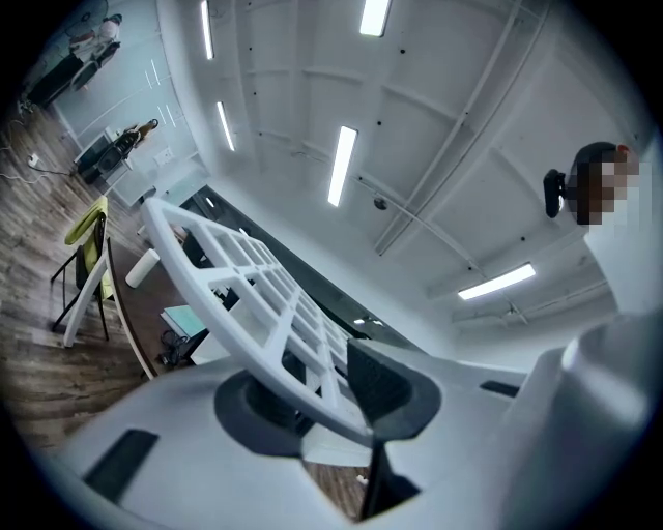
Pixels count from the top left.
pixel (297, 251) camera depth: 128.3 in
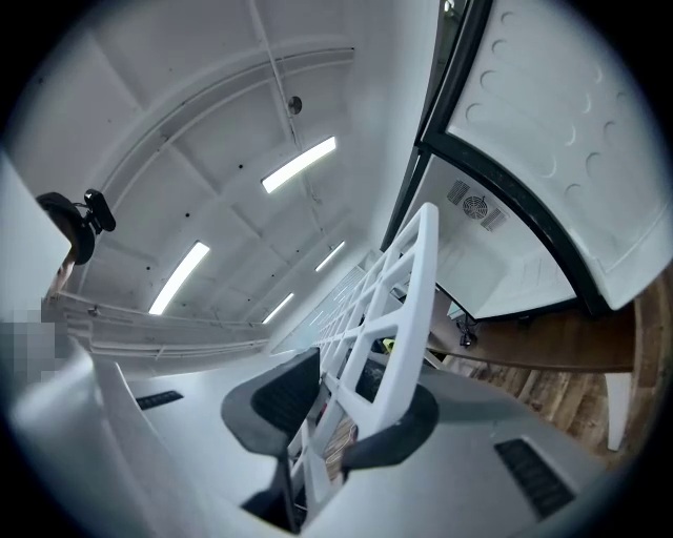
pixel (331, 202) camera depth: 159.5 in
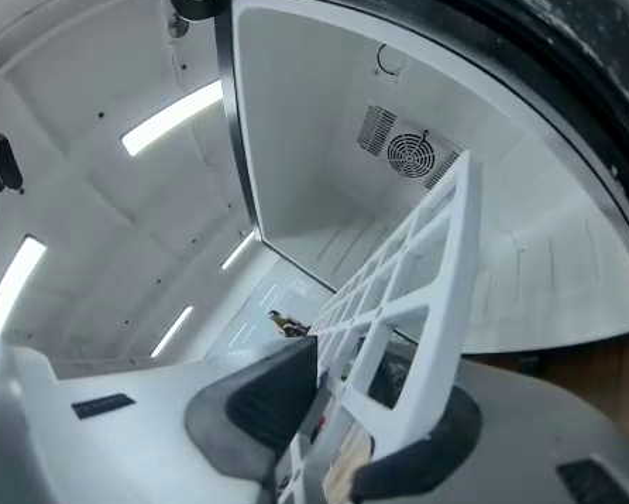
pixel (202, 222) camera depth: 148.9 in
